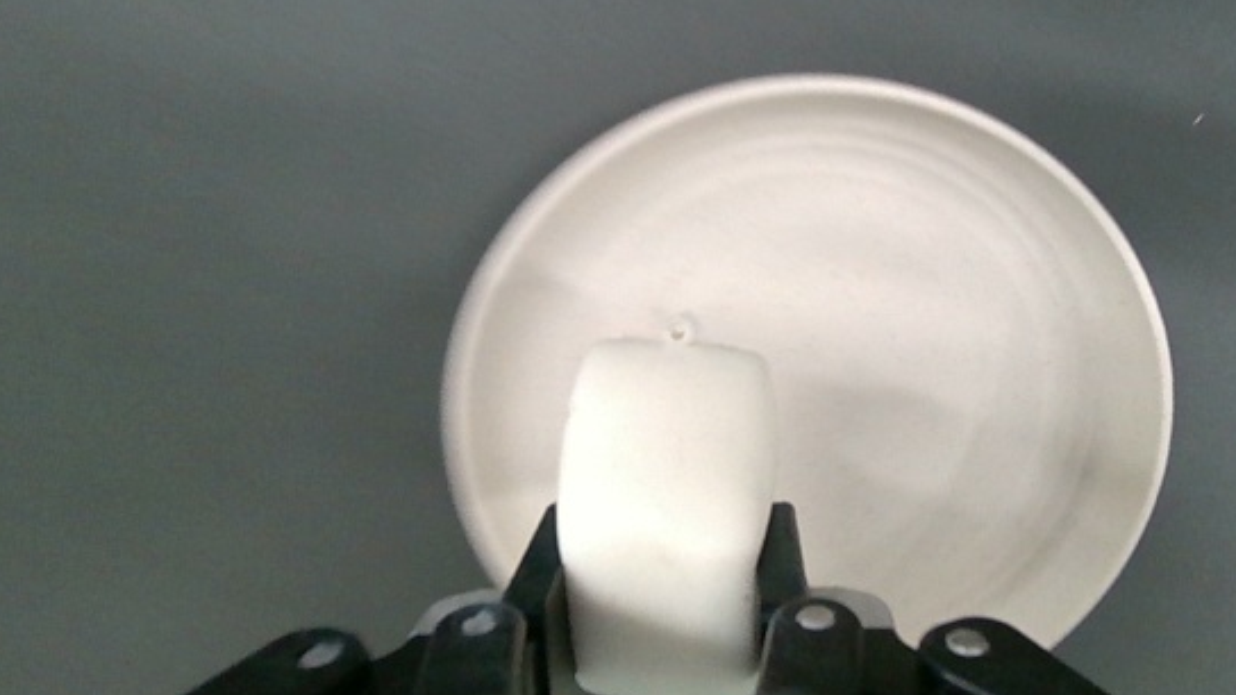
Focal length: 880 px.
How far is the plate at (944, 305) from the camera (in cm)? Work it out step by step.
Physical size: about 20.2 cm
Edge pixels: (466, 294), (1171, 403)
Size in pixels = sqrt((1171 - 466)^2 + (403 - 294)^2) = 713 px
Depth = focal length * physical size / size in pixels = 880 * 20.2 / 713 = 24.9 cm
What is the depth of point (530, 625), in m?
0.125
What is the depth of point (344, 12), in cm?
24.5
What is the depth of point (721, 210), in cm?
25.4
